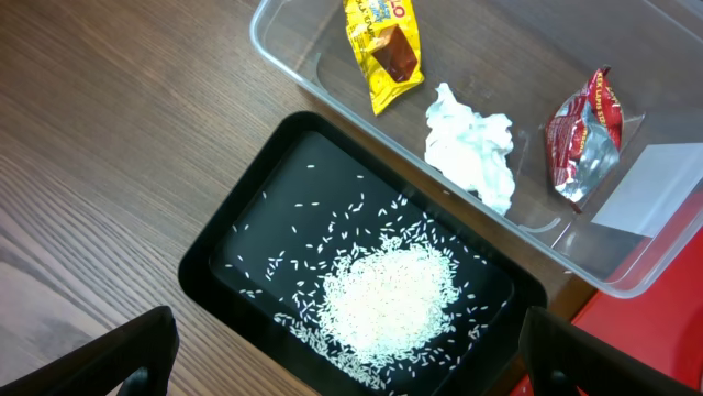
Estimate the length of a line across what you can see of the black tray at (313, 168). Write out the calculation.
True size ≈ 20.1 cm
Opposite edges: (296, 375), (427, 199)
Apparent size = √((427 − 296)² + (375 − 199)²) = 219 px
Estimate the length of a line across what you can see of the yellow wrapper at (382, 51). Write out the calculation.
True size ≈ 5.3 cm
Opposite edges: (356, 58), (419, 43)
Apparent size = √((419 − 356)² + (58 − 43)²) = 65 px
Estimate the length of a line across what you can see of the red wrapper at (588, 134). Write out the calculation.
True size ≈ 6.1 cm
Opposite edges: (559, 109), (618, 161)
Apparent size = √((618 − 559)² + (161 − 109)²) = 79 px
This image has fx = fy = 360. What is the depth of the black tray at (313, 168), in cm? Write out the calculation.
Depth = focal length × true size ÷ apparent size = 360 × 20.1 ÷ 219 = 33.0 cm
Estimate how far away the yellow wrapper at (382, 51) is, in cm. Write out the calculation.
Depth = focal length × true size ÷ apparent size = 360 × 5.3 ÷ 65 = 29.4 cm
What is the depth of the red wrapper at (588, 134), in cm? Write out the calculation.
Depth = focal length × true size ÷ apparent size = 360 × 6.1 ÷ 79 = 27.8 cm
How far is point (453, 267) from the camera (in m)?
0.331
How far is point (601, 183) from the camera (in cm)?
32.5
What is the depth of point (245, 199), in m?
0.328
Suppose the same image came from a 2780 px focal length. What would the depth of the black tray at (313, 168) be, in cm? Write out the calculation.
Depth = focal length × true size ÷ apparent size = 2780 × 20.1 ÷ 219 = 255.2 cm
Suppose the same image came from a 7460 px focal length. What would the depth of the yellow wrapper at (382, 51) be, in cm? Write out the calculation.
Depth = focal length × true size ÷ apparent size = 7460 × 5.3 ÷ 65 = 608.3 cm
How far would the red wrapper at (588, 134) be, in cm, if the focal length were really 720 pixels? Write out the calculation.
Depth = focal length × true size ÷ apparent size = 720 × 6.1 ÷ 79 = 55.6 cm
